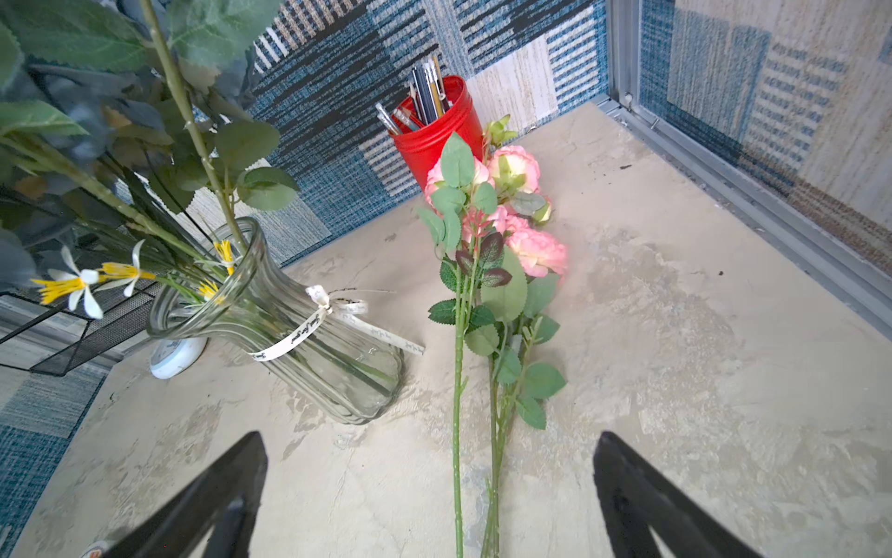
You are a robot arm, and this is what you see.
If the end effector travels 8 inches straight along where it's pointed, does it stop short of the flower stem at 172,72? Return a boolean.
False
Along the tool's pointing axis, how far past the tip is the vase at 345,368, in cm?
About 17.2 centimetres.
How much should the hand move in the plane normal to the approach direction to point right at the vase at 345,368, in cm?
Left 9.5 centimetres, down 12.4 centimetres.
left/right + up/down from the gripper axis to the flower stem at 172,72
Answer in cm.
Left 14.5 centimetres, up 10.4 centimetres.
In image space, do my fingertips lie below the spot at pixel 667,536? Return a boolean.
False.
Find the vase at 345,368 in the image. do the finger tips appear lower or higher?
Lower.
